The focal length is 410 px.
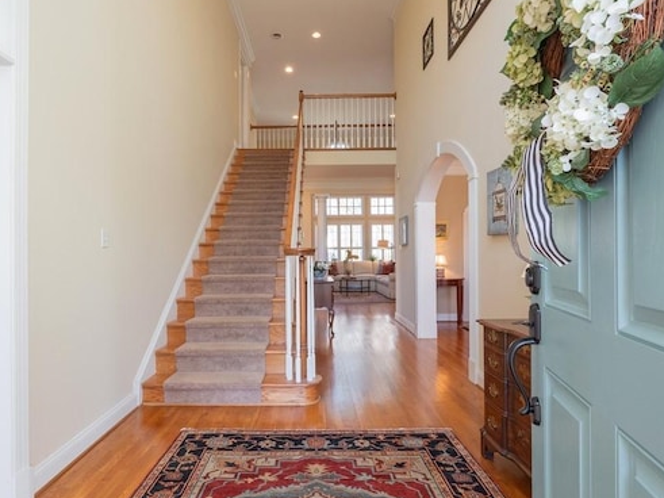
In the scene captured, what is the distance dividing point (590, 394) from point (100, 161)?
2.74 metres

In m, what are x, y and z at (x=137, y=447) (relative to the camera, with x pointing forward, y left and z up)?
(2.36, 1.17, -1.18)

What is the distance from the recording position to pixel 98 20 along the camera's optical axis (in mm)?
2508

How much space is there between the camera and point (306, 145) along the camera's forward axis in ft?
26.9

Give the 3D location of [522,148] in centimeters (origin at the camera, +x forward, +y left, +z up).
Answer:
(99, -44, 24)

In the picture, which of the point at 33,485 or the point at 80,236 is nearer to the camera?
the point at 33,485

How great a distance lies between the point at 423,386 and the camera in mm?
3477

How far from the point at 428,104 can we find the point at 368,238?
8301mm

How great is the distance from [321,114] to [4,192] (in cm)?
742

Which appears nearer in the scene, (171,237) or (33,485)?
(33,485)

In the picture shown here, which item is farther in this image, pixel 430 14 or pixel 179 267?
pixel 430 14

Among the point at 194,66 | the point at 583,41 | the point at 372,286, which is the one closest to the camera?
the point at 583,41

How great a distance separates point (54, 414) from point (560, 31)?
2.58 metres

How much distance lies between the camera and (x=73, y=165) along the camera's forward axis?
224 centimetres

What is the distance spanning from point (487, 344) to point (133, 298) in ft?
8.01

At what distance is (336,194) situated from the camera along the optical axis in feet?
38.7

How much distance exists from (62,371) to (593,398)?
2.35 metres

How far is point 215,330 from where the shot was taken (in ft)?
11.6

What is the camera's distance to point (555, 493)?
109 cm

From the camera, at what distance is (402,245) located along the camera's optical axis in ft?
21.6

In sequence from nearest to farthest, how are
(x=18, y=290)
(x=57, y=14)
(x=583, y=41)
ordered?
1. (x=583, y=41)
2. (x=18, y=290)
3. (x=57, y=14)

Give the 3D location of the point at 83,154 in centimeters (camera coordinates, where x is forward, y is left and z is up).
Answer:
(233, 147, 55)

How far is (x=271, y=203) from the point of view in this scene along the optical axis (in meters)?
5.51
